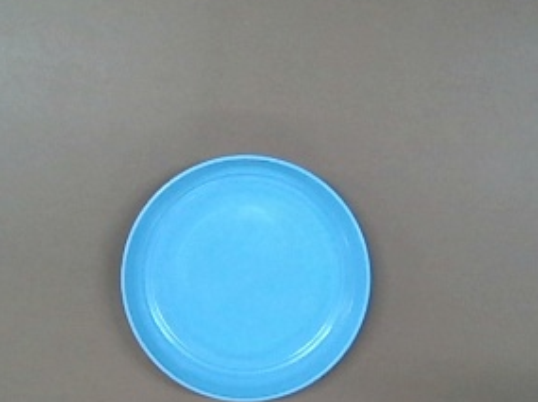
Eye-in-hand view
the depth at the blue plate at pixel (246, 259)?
Around 60.0 centimetres.

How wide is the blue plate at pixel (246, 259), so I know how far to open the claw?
Around 19.9 centimetres.

